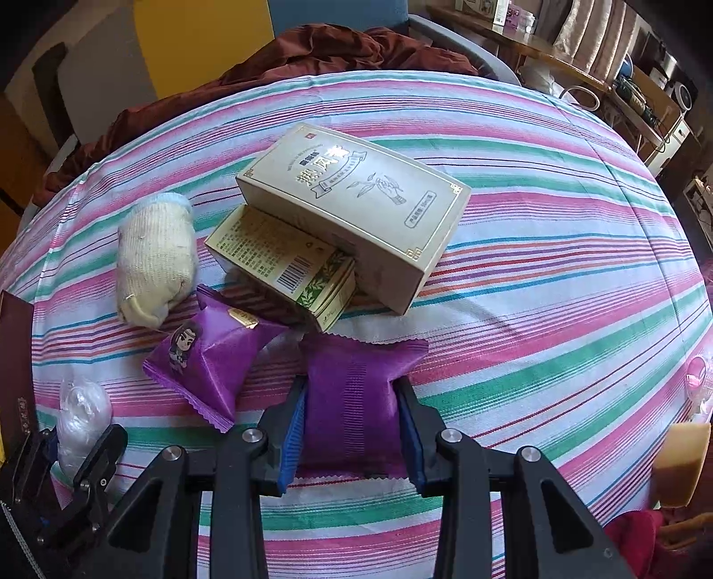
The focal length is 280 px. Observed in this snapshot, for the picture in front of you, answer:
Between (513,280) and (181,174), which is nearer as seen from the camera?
(513,280)

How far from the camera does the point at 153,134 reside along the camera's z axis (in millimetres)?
214

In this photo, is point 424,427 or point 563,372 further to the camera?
point 563,372

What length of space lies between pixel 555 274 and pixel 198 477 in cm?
20.9

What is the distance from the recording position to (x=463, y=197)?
0.101 meters

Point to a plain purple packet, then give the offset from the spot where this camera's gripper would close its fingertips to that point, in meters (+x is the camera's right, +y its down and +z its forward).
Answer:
(352,379), offset (0.000, -0.010, -0.027)

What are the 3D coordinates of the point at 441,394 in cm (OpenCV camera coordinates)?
(4.3, 4.0, 12.2)

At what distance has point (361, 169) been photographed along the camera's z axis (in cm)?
10.6

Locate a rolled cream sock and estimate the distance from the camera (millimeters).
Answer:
[154,258], 109 millimeters

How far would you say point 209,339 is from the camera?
99mm

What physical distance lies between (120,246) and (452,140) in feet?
0.813

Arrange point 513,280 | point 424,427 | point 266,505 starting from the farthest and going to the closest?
point 513,280 > point 266,505 > point 424,427

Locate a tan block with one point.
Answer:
[680,463]

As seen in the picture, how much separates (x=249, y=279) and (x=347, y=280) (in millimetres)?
46

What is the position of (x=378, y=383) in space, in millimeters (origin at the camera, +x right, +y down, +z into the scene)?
(11, 27, 101)

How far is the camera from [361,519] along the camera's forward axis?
10.1cm

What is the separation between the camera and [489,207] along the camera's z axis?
0.158m

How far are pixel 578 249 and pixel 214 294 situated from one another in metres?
0.239

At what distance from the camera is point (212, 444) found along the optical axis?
0.114 metres

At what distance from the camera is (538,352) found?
0.411ft
